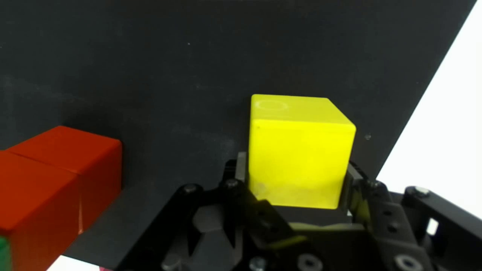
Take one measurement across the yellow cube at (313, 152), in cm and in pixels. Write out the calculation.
Actual size: about 5.2 cm
Endpoints: (248, 148), (350, 155)
Apparent size = sqrt((350 - 248)^2 + (155 - 148)^2) = 102 px
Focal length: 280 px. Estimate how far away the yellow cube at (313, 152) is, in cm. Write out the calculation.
Depth = focal length * actual size / apparent size = 280 * 5.2 / 102 = 14.3 cm
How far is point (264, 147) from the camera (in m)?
0.141
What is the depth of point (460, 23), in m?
0.163
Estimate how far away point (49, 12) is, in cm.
18.6
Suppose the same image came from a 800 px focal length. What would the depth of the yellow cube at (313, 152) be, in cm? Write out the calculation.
Depth = focal length * actual size / apparent size = 800 * 5.2 / 102 = 40.8 cm
